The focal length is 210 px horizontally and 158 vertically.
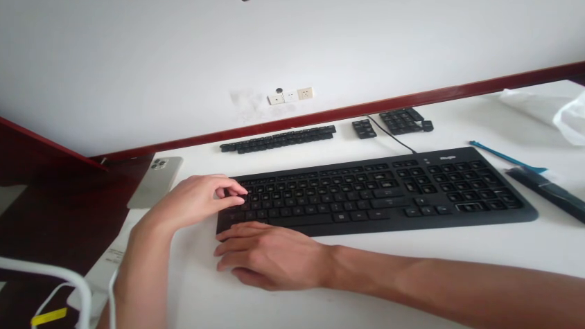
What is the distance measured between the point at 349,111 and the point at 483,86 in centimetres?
68.6

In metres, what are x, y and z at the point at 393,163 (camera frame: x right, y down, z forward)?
(0.162, -0.003, 0.372)

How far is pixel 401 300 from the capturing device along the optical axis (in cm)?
24.0

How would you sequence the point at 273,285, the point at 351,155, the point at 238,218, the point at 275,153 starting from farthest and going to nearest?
the point at 275,153 > the point at 351,155 > the point at 238,218 > the point at 273,285

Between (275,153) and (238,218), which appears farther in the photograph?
(275,153)

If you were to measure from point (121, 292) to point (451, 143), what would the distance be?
0.54 meters

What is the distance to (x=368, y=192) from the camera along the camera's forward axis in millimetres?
343

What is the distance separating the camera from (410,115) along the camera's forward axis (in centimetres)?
45.0

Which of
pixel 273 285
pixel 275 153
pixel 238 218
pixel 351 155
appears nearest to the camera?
pixel 273 285

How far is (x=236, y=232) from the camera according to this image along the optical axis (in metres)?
0.31

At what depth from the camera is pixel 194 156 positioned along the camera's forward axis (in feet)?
1.57

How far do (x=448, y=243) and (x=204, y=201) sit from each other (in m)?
0.30

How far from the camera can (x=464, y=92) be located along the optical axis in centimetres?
125.7

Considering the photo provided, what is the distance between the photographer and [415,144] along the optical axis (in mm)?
403

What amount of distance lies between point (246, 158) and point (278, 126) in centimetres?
94.3

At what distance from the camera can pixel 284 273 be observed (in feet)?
0.85

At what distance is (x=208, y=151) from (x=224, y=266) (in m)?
0.31

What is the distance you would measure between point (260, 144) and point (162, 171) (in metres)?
0.24

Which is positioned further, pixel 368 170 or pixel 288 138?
pixel 288 138

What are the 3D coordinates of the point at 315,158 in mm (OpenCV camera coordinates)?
(41, -17, 409)

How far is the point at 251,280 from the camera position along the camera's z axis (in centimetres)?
28.2

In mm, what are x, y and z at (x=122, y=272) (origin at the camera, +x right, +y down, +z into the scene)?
(-194, 164, 236)
